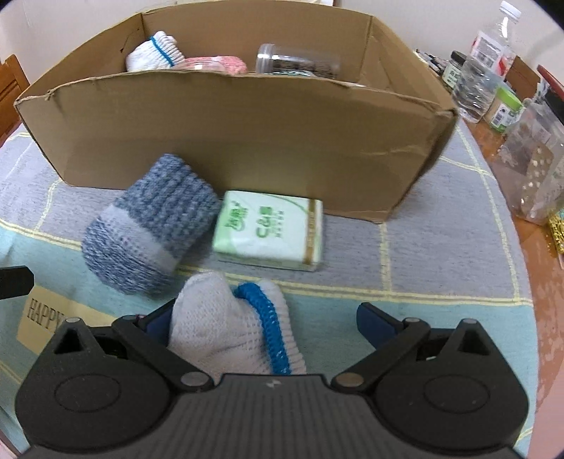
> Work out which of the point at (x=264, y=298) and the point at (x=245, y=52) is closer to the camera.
It's the point at (x=264, y=298).
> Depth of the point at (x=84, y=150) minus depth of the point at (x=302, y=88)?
By about 0.046 m.
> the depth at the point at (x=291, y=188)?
Roughly 0.163 m.
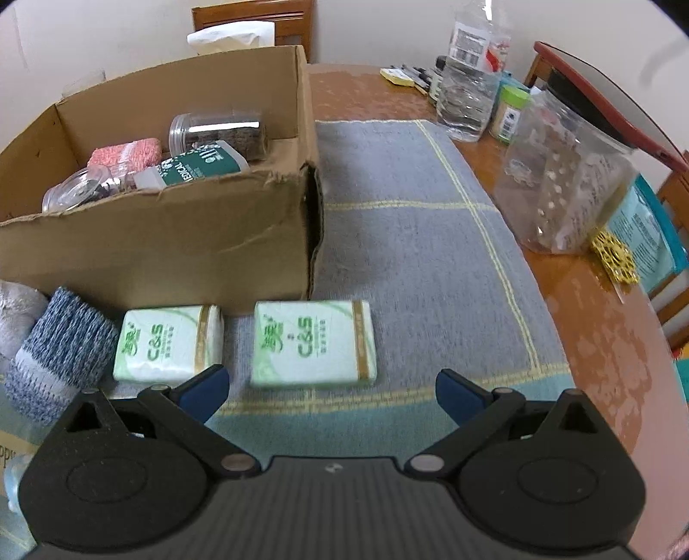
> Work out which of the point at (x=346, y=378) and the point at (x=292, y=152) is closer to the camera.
It's the point at (x=346, y=378).
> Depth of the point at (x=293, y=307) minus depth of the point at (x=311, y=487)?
By about 0.126 m.
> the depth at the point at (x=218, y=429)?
Roughly 0.153 m.
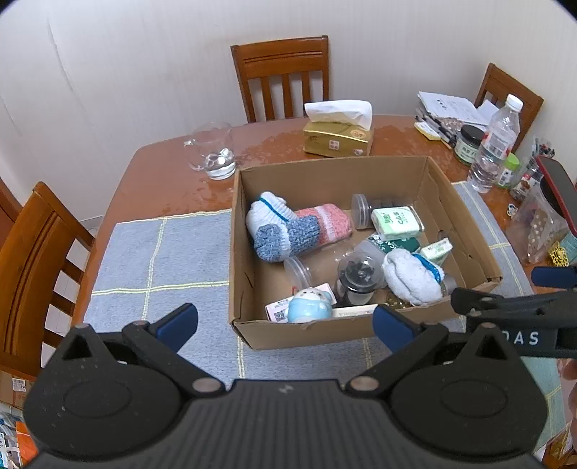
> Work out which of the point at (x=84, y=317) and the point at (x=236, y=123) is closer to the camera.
It's the point at (x=84, y=317).
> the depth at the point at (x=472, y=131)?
Roughly 0.461 m.
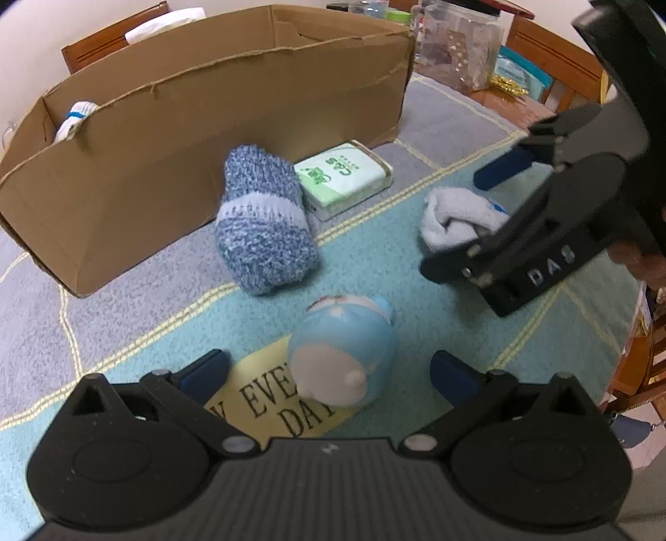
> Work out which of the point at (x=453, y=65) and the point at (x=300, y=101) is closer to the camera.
It's the point at (x=300, y=101).
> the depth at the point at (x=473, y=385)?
Roughly 0.098 m.
